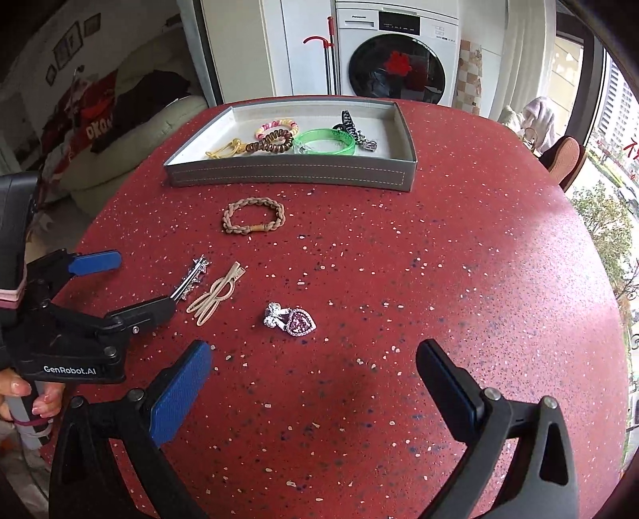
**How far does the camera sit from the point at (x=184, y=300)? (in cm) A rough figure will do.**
It's about 17 cm away.

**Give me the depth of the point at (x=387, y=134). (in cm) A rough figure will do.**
The depth is 30 cm.

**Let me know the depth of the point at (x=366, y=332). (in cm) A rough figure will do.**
That's 15 cm.

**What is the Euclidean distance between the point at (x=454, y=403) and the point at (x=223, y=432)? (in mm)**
My estimate is 129 mm.

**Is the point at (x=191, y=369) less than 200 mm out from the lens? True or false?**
true

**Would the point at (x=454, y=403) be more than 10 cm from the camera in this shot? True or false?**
false

